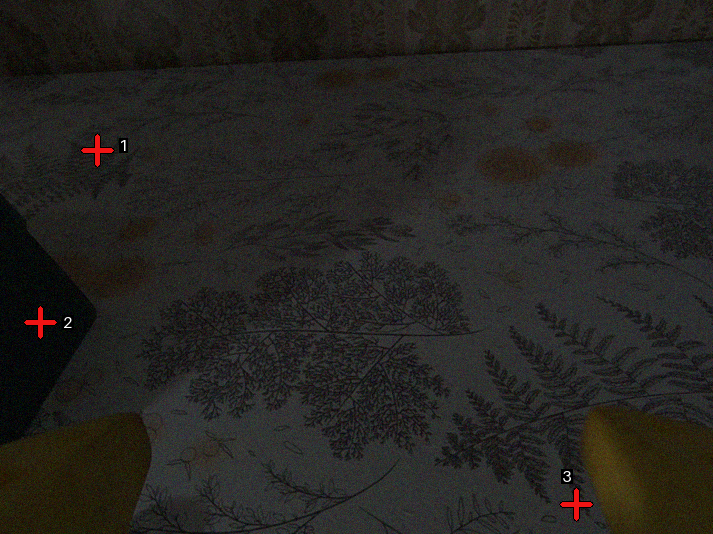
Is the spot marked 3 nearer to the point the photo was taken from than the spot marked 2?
yep
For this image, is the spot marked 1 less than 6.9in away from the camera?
nope
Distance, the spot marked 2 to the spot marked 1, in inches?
Somewhere around 7.6in.
